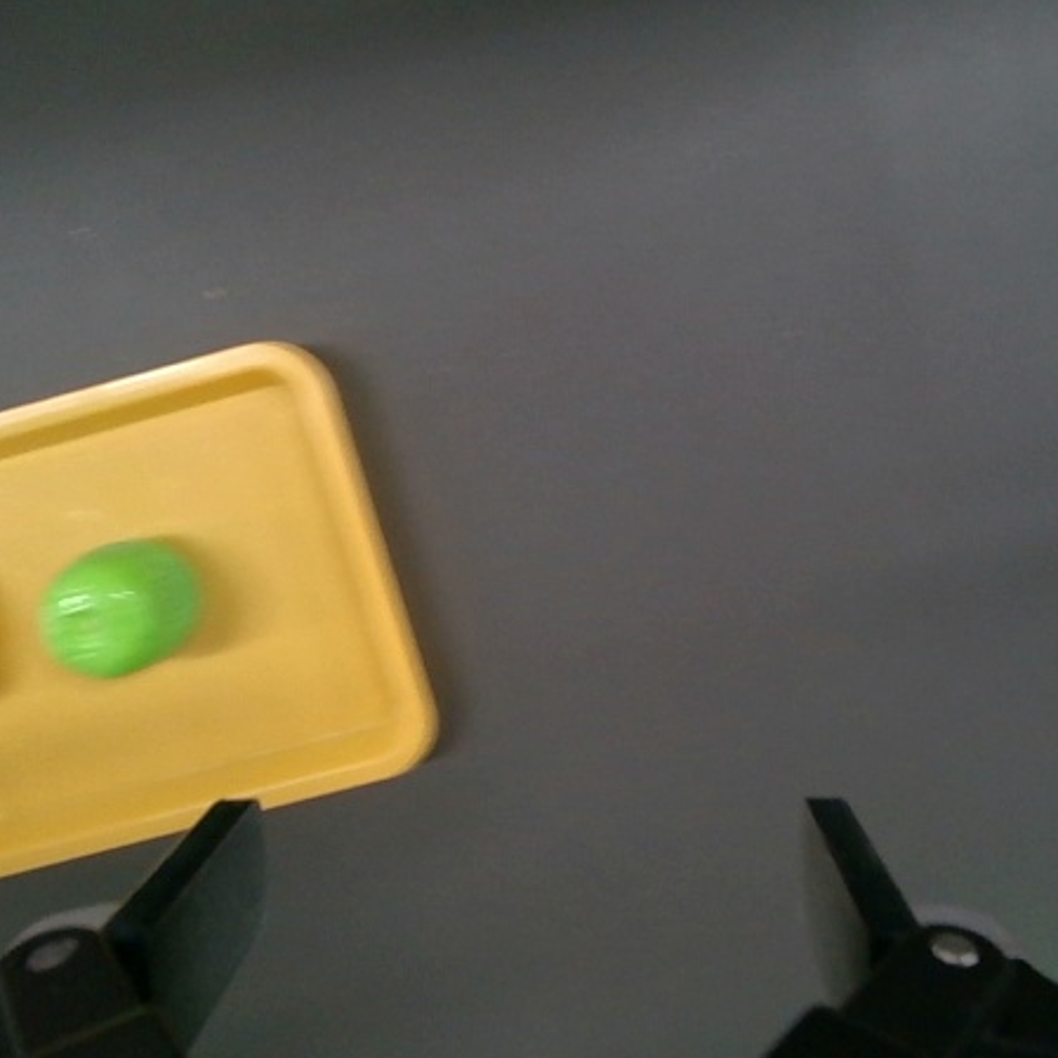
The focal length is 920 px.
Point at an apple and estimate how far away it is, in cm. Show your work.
Pixel: (123, 611)
Opposite edges: (98, 551), (144, 667)
Apparent span = sqrt((144 - 98)^2 + (667 - 551)^2) = 125 px
Real span ≈ 6.9 cm
Distance = focal length * real span / apparent span = 920 * 6.9 / 125 = 50.8 cm
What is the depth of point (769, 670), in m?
0.568
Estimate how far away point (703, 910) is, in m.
0.594
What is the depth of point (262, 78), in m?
0.500
